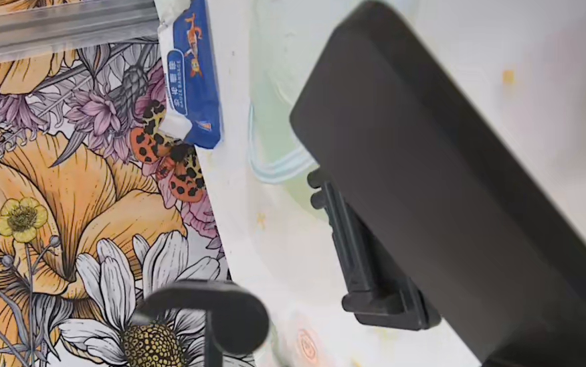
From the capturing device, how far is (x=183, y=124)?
51.3 cm

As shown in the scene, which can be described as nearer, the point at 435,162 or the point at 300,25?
the point at 435,162

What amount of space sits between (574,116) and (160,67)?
1.882ft

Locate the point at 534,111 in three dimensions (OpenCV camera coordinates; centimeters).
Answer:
(9.8, -2.6, 21.6)

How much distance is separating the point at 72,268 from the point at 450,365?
485 mm

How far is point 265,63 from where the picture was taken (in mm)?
398

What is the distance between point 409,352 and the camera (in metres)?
0.318

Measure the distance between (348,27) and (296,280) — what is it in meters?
0.357

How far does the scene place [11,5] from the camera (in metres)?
0.550

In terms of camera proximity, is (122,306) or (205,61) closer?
(205,61)

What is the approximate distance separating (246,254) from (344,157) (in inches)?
16.53

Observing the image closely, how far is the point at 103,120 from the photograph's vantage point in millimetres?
618

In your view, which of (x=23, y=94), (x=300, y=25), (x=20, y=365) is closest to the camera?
(x=300, y=25)

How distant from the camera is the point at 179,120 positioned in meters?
0.514

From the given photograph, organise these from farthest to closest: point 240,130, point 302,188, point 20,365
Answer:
point 20,365 → point 240,130 → point 302,188

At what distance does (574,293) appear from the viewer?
9.2 centimetres

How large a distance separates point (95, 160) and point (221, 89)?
23.9 cm

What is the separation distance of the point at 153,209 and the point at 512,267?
1.911 ft

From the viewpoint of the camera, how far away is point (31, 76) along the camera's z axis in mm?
586

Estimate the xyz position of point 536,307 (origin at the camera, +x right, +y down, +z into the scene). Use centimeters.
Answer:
(4.9, 2.5, 10.1)

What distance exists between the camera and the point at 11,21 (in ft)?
1.844

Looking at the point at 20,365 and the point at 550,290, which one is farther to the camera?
the point at 20,365

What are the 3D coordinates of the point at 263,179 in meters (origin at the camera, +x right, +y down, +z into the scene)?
(-0.032, -0.001, 0.448)
